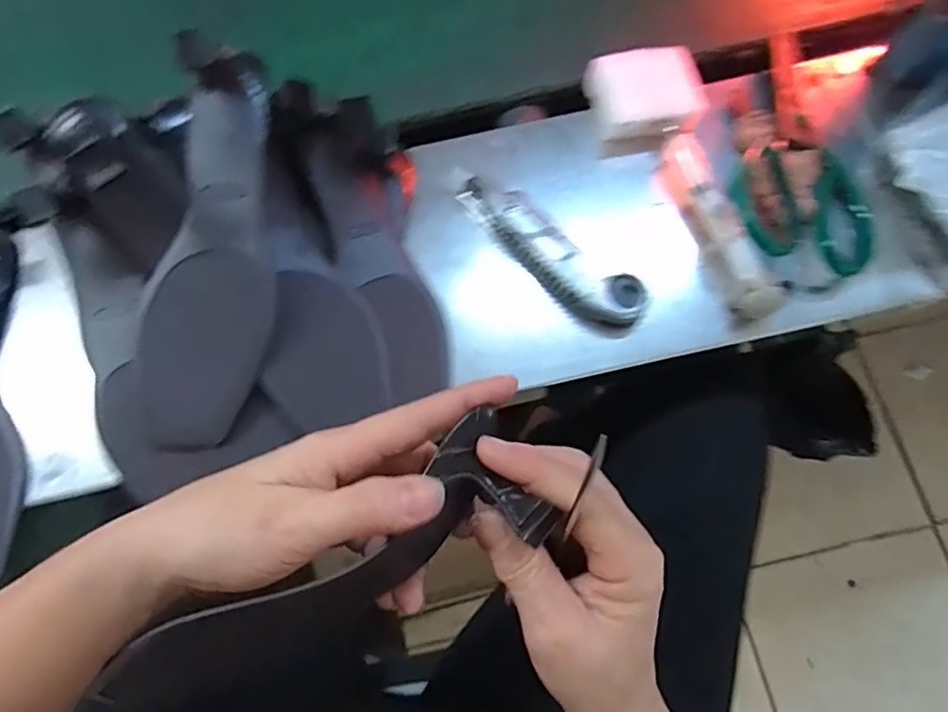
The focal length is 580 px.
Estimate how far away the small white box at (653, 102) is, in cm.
41.8
